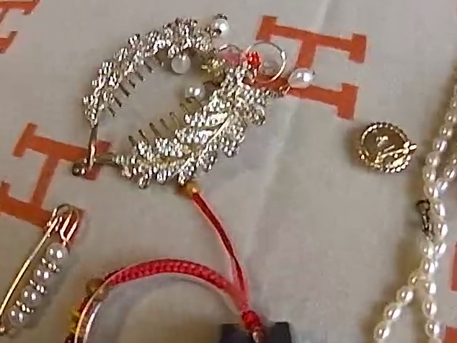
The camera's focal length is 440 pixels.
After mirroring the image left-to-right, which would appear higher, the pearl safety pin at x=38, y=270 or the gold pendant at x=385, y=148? the gold pendant
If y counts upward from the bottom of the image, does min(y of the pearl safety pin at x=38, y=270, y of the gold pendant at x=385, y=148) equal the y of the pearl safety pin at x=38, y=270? yes
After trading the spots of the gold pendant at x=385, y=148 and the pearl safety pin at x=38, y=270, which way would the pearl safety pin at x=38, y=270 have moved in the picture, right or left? right
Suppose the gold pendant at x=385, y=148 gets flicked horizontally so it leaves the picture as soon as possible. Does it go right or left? right
